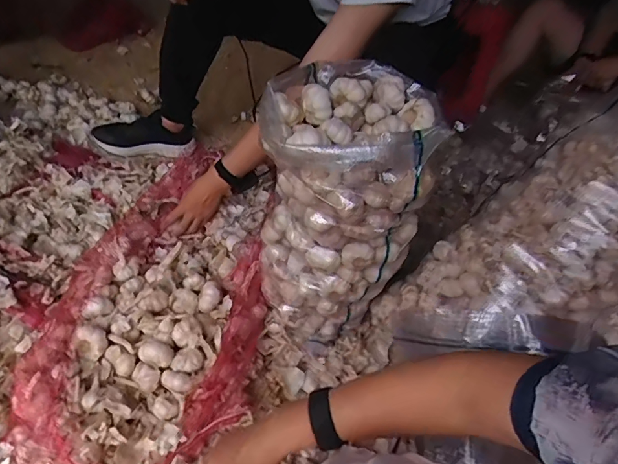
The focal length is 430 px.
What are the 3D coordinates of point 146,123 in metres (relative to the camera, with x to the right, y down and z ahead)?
(-0.506, -0.338, 1.332)

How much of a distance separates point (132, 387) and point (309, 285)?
1.165 feet

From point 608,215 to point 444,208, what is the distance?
0.779 m

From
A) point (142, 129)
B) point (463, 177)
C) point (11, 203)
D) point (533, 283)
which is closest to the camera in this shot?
point (533, 283)

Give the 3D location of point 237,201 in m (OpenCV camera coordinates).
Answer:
(-0.189, -0.080, 1.137)

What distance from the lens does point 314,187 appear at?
2.206ft

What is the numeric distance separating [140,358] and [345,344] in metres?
0.409

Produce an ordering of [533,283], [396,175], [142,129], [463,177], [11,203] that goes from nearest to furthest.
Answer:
[396,175]
[533,283]
[11,203]
[142,129]
[463,177]

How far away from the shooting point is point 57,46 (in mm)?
1647

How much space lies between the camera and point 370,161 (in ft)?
2.051

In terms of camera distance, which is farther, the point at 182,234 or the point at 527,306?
the point at 182,234

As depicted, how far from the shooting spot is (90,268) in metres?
0.883

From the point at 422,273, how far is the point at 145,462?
613 mm

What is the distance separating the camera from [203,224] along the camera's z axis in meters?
1.015

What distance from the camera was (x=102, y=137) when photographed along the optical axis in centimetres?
129.5

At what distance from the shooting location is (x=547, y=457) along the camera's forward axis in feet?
0.963

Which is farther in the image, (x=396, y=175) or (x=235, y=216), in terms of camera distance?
(x=235, y=216)

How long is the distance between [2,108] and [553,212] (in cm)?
158.6

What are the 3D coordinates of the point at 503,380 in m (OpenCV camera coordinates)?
(0.169, 0.129, 0.373)

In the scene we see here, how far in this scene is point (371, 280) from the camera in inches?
32.32

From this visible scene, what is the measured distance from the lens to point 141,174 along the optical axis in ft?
3.790

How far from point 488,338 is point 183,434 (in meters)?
0.548

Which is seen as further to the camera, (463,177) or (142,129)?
(463,177)
